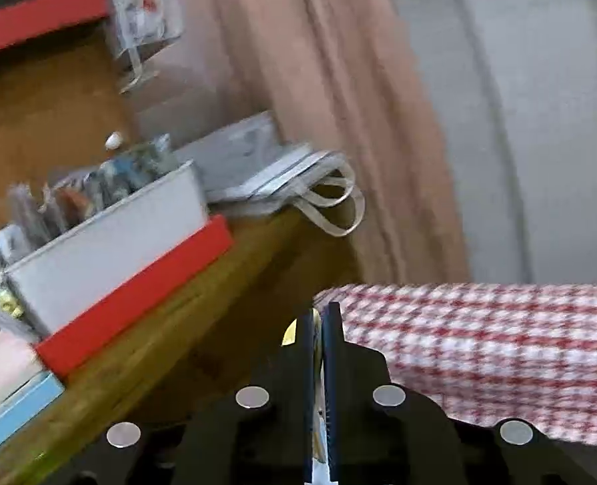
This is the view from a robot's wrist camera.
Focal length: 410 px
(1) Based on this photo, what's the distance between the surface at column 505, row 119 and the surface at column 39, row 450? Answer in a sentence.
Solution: The surface at column 505, row 119 and the surface at column 39, row 450 are 34.3 inches apart.
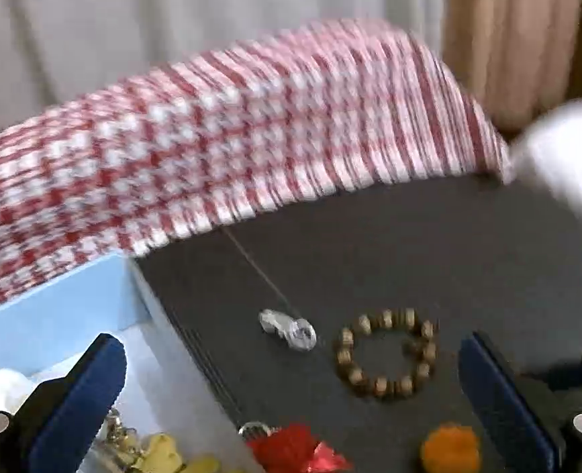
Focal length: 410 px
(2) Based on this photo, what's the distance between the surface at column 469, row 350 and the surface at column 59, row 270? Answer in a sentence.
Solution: The surface at column 469, row 350 and the surface at column 59, row 270 are 12.7 inches apart.
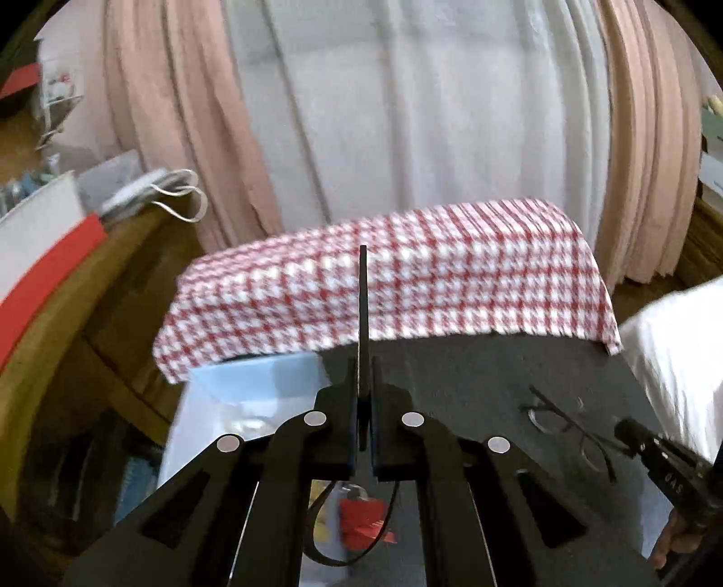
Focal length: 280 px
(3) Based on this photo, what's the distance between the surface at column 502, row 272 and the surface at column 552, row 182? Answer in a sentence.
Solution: The surface at column 502, row 272 and the surface at column 552, row 182 are 29.4 inches apart.
